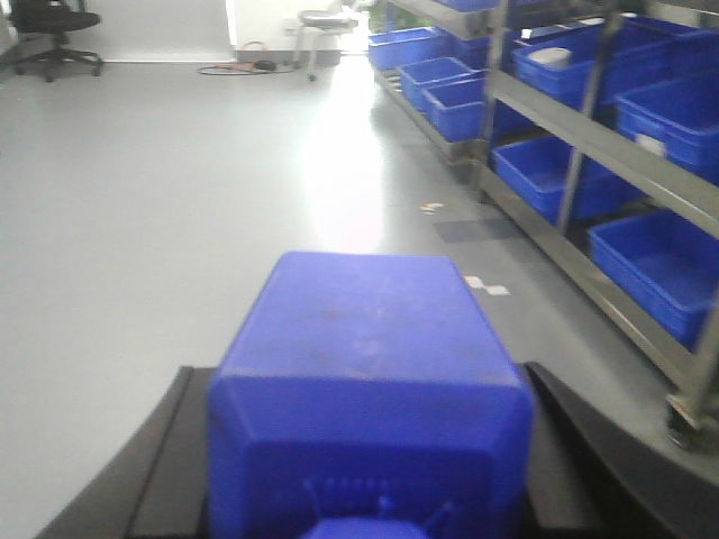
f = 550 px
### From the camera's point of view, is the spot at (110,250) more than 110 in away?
No

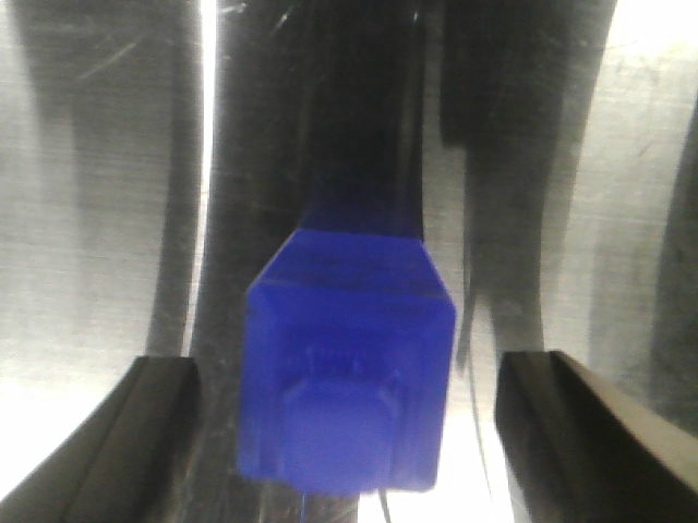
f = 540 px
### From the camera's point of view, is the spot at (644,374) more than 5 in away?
Yes

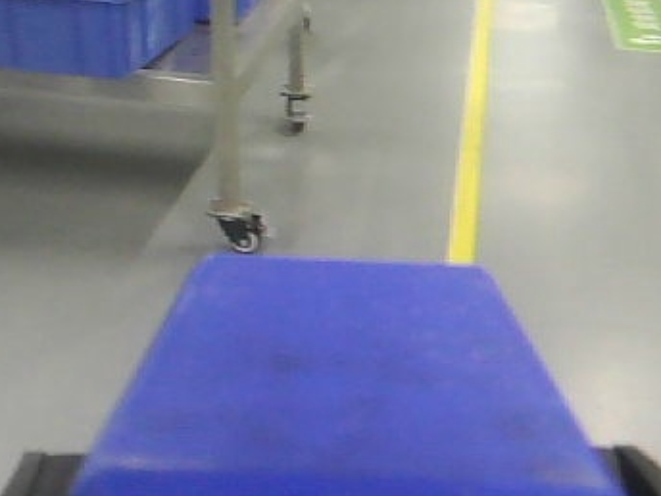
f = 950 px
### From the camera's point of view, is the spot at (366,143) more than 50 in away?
Yes

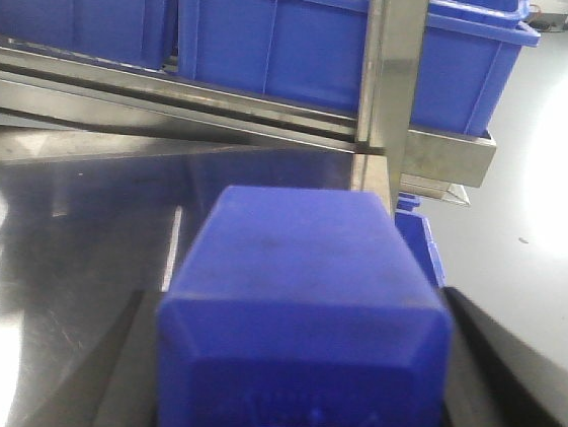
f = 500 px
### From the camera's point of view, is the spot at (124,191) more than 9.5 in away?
Yes

